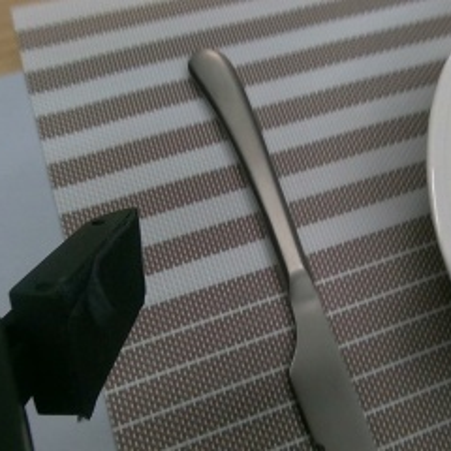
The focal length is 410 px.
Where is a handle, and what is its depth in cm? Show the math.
Position in the image: (211, 70)
Edge pixels: (203, 51), (304, 261)
Apparent span = sqrt((304 - 203)^2 + (261 - 51)^2) = 233 px
True span ≈ 10.2 cm
Distance = focal length * true span / apparent span = 410 * 10.2 / 233 = 17.9 cm
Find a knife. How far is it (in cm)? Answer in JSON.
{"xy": [326, 391], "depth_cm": 15.0}
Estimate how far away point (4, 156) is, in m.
0.169
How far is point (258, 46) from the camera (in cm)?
18.8
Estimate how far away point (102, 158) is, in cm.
17.0
